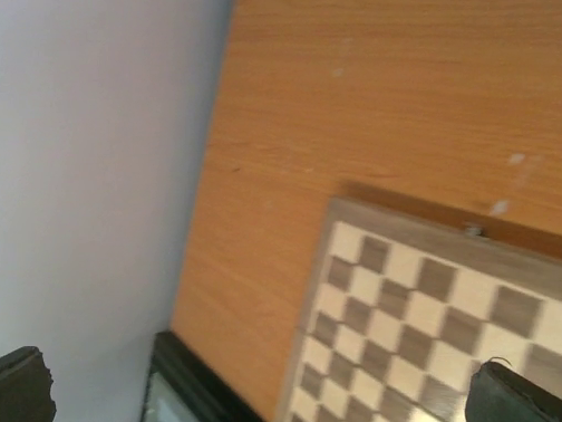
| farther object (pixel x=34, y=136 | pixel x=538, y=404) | Pixel x=34, y=136 |
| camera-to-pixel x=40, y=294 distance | 0.60 m |
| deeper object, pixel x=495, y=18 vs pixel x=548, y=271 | Pixel x=495, y=18 |
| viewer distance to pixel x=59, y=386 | 0.66 m |
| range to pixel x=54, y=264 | 0.60 m |
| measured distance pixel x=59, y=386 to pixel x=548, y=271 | 0.68 m |
